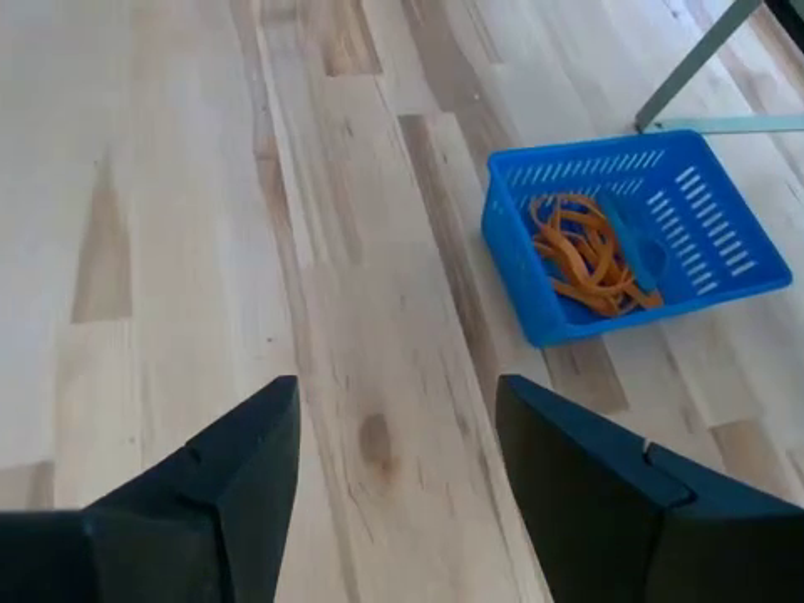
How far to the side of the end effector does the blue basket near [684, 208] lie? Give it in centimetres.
Right: 20.3 centimetres.
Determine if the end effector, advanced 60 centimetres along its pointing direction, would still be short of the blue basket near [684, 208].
No.
